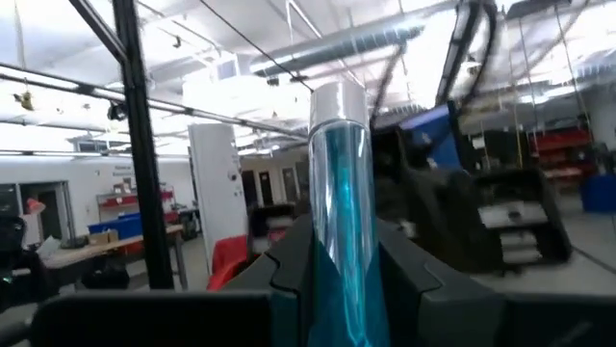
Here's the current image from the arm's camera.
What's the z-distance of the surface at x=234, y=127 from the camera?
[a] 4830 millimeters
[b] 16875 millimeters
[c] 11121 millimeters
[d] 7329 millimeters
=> [a] 4830 millimeters
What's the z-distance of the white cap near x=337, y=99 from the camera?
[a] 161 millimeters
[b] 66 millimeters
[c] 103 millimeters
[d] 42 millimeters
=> [c] 103 millimeters
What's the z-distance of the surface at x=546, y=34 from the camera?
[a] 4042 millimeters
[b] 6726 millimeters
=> [a] 4042 millimeters
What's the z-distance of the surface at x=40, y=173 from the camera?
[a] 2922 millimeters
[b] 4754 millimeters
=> [b] 4754 millimeters
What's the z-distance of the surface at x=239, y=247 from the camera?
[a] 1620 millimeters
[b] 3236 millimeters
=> [a] 1620 millimeters
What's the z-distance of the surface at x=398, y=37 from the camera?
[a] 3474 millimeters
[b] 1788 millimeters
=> [a] 3474 millimeters
